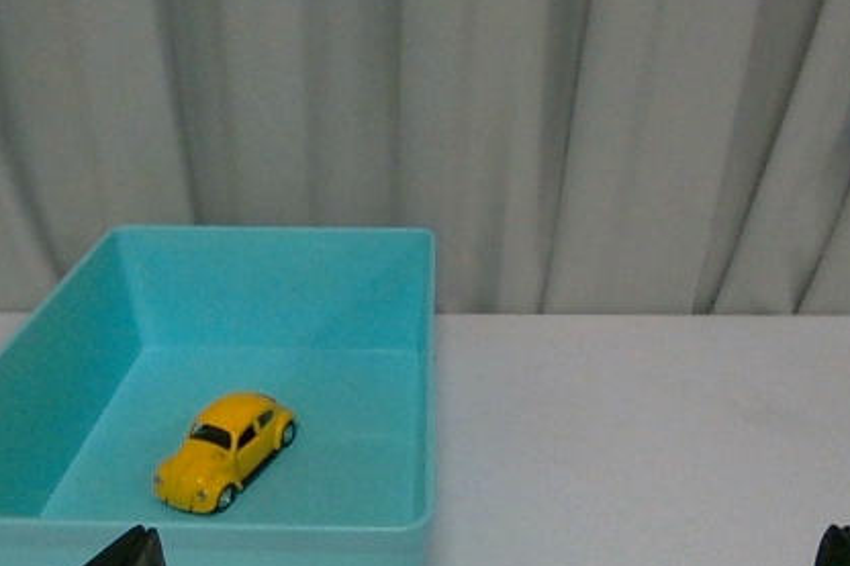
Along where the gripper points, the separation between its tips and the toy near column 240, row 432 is 30.5 centimeters.
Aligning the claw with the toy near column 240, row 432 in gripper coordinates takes 10.3 centimeters left and 19.8 centimeters down.
